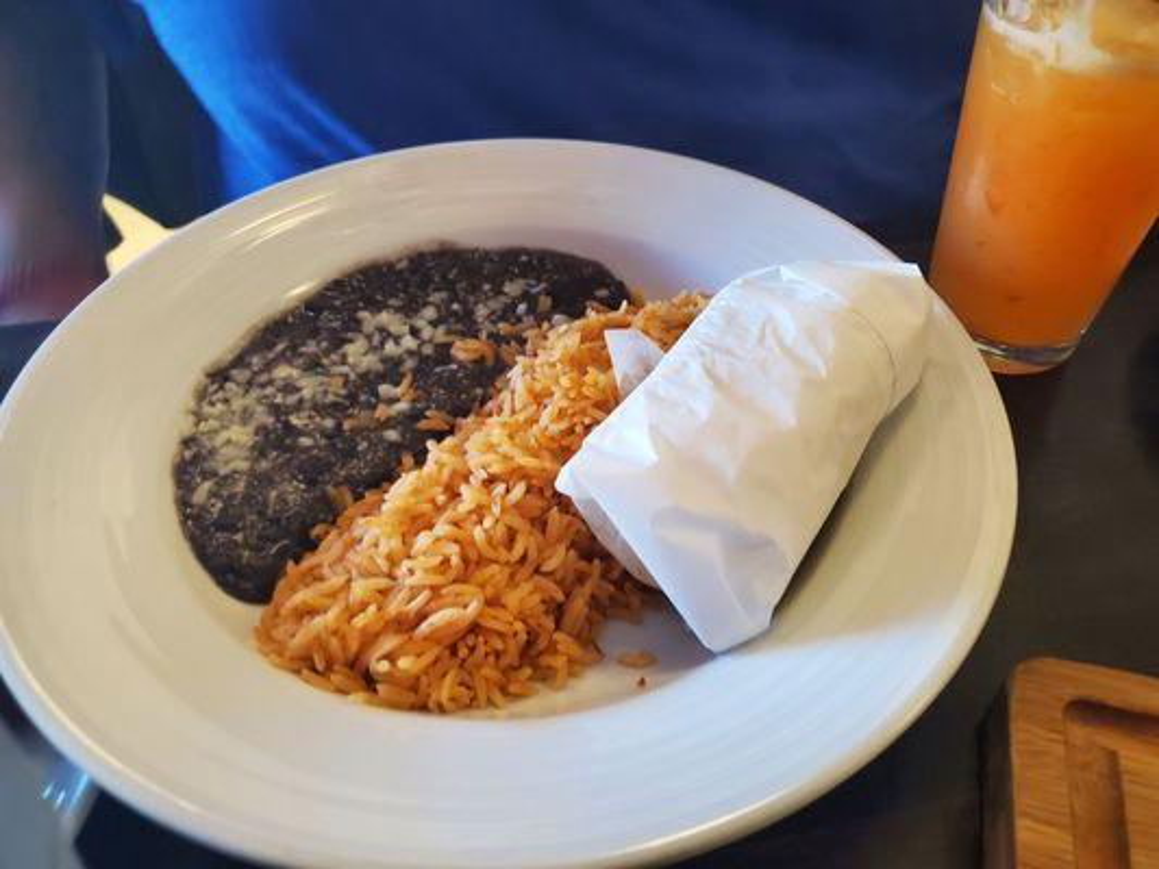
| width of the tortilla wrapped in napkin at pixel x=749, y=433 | 2.9 inches. |
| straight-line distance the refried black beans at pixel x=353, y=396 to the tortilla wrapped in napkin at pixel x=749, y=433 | 5.5 inches. |
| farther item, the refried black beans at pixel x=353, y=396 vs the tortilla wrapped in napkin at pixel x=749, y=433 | The refried black beans. |
